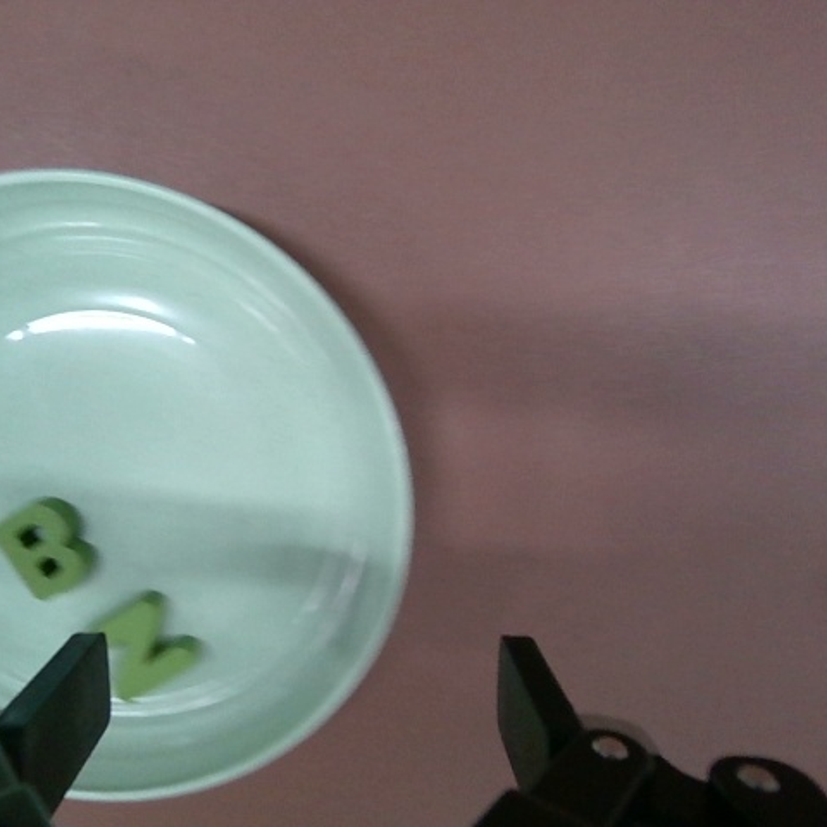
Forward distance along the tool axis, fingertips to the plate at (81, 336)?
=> approximately 5.8 centimeters
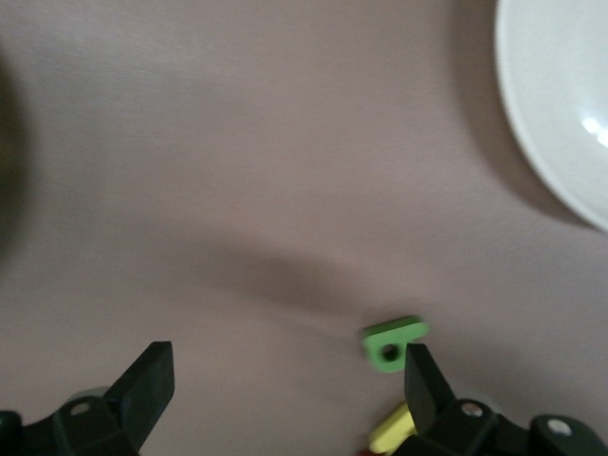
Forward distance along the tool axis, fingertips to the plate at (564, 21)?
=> approximately 2.8 centimeters
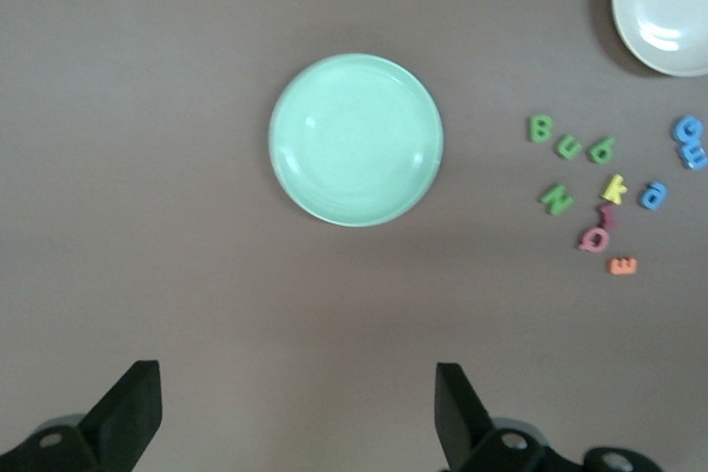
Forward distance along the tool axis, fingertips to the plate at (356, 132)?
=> approximately 41.4 centimeters
